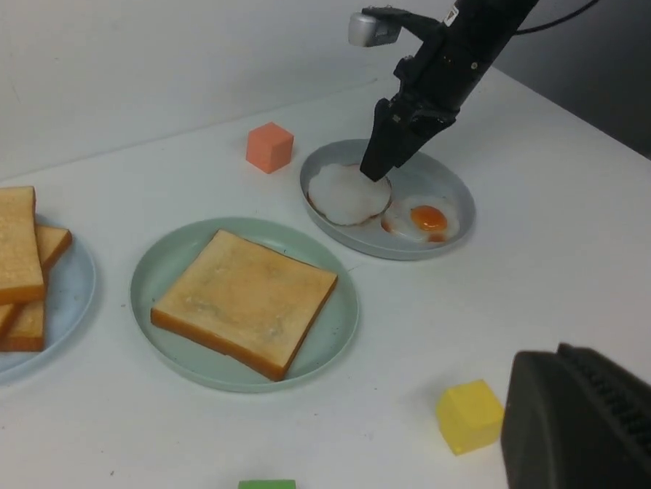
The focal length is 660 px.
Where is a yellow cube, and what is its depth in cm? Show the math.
Location: (468, 409)
Edges: (459, 384), (481, 447)
Size in the image = √((481 - 459)² + (447 - 384)²) = 67 px
Physical size ≈ 4.8 cm
Distance from the camera = focal length · physical size / size in the image = 660 · 4.8 / 67 = 47.3 cm
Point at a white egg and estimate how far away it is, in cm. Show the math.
Location: (349, 198)
Edges: (307, 194), (390, 194)
Size in the image = 390 - 307 = 83 px
Physical size ≈ 9.0 cm
Distance from the camera = focal length · physical size / size in the image = 660 · 9.0 / 83 = 71.6 cm
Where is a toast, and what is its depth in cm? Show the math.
Location: (242, 304)
Edges: (184, 271), (308, 329)
Size in the image = √((308 - 184)² + (329 - 271)²) = 137 px
Physical size ≈ 11.7 cm
Distance from the camera = focal length · physical size / size in the image = 660 · 11.7 / 137 = 56.4 cm
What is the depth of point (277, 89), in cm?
78.9
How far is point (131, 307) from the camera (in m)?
0.519
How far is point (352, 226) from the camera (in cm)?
67.5
